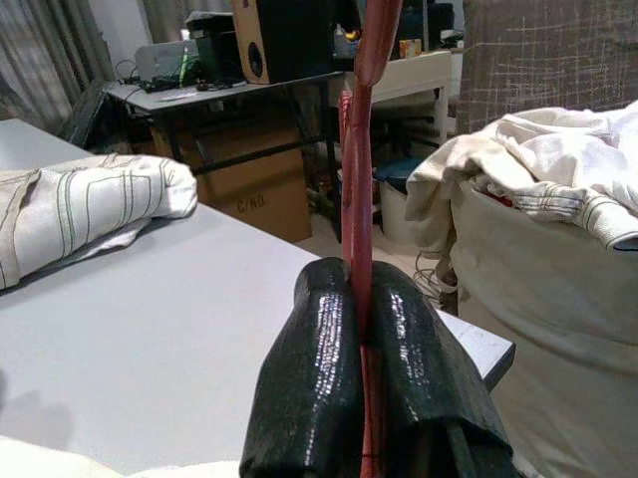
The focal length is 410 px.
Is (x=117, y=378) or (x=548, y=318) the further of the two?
(x=548, y=318)

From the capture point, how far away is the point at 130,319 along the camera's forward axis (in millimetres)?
274

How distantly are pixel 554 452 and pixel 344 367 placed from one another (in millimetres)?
435

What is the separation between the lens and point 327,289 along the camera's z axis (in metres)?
0.075

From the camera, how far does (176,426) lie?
0.198 m

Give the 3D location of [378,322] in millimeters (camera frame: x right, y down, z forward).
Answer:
(9, 14, 70)

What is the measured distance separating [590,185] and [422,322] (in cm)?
26.8

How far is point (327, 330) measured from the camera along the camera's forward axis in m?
0.066

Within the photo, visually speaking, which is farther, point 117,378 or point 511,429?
point 511,429

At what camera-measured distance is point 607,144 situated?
12.97 inches

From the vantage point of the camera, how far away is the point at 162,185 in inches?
15.23

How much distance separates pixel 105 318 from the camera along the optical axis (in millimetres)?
278

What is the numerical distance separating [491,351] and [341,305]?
0.176 metres

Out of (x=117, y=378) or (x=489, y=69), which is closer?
(x=117, y=378)

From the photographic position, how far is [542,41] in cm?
59.8

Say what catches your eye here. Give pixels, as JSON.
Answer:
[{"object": "red wire", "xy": [358, 199]}]

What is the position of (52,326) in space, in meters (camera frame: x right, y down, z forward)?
(-0.187, 0.061, 0.275)

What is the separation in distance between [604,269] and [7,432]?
36.9 centimetres
